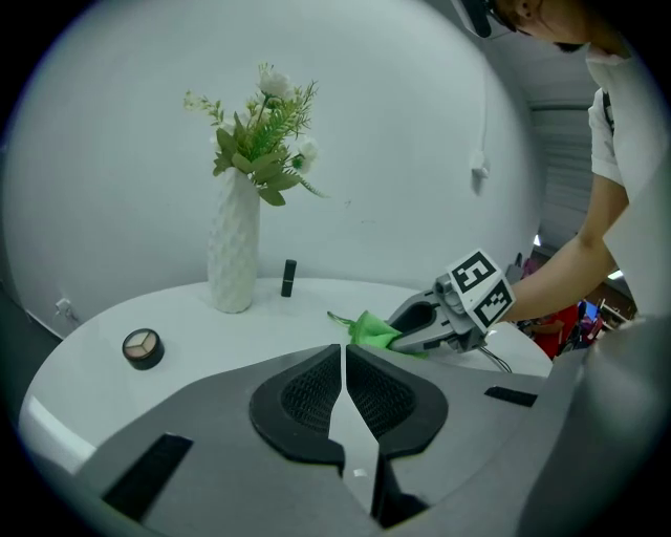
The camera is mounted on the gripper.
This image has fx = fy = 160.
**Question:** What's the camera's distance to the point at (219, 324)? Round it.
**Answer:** About 19 cm.

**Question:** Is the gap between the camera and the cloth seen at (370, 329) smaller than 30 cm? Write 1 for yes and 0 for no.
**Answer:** 1

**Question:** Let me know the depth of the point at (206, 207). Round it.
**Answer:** About 28 cm.

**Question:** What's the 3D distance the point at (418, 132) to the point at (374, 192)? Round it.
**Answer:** About 26 cm.

